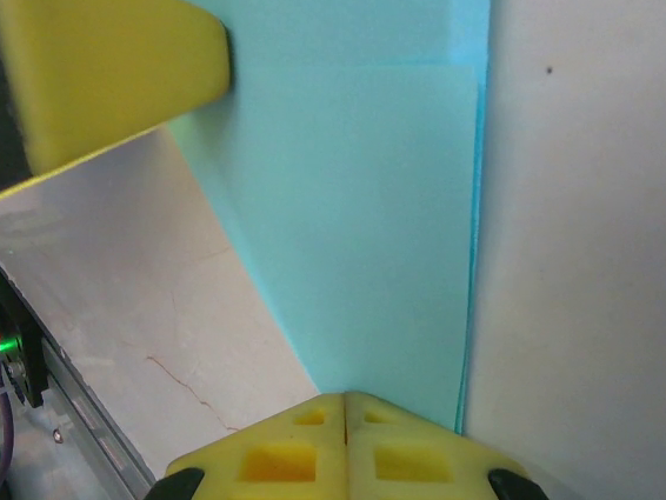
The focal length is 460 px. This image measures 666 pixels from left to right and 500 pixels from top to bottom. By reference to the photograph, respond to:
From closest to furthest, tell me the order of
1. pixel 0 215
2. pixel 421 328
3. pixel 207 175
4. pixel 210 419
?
pixel 421 328 → pixel 207 175 → pixel 210 419 → pixel 0 215

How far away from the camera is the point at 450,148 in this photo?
65mm

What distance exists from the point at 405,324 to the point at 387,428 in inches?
0.68

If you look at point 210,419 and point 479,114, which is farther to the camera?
point 210,419

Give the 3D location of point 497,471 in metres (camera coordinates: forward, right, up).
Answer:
(0.063, 0.023, -0.030)

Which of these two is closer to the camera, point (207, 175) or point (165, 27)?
point (165, 27)

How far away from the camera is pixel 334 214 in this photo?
84mm

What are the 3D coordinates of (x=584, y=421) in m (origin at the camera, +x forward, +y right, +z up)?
(0.061, 0.034, -0.023)

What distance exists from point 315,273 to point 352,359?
18 mm

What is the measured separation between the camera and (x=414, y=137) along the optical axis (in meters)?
0.069

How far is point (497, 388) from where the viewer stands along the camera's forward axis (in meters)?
0.069

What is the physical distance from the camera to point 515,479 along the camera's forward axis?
0.061m

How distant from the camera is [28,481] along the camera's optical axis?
468 millimetres

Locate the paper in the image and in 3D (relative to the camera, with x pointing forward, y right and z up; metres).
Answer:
(354, 228), at (0.082, 0.004, 0.004)

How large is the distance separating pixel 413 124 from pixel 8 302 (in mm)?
321

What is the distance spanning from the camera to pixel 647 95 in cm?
4.8

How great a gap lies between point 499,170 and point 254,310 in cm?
6.8

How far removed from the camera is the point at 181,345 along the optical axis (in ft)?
0.470
